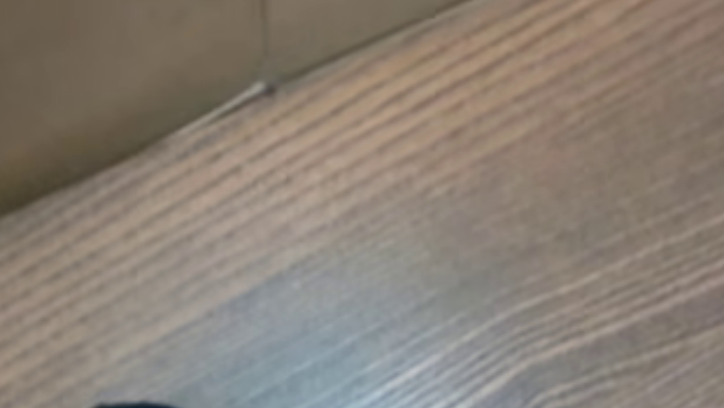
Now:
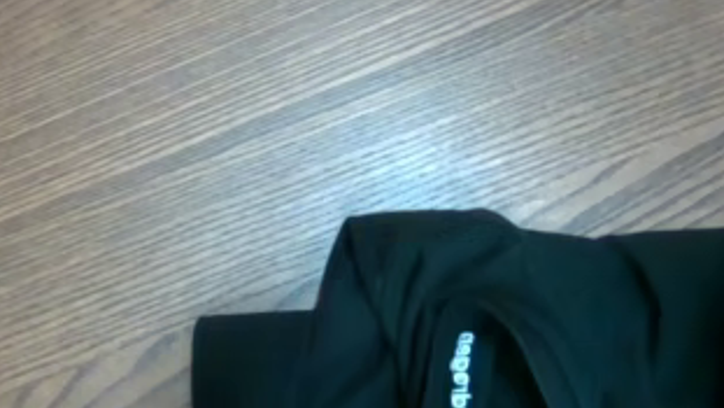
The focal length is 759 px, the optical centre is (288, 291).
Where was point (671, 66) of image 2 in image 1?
out of view
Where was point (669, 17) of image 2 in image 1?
out of view
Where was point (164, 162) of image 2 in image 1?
out of view
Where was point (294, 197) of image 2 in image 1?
out of view
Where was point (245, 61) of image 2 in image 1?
out of view
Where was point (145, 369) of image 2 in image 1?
out of view
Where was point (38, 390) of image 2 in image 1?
out of view
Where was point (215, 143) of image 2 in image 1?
out of view
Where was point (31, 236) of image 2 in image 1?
out of view
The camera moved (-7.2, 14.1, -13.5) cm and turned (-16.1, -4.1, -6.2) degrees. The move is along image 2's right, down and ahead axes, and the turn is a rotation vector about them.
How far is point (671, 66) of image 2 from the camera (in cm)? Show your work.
Same point in image 1: out of view, so can't triangulate
Depth by eye ≈ 40.5 cm
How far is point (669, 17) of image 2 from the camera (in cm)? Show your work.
Same point in image 1: out of view, so can't triangulate
Depth by eye ≈ 40.8 cm
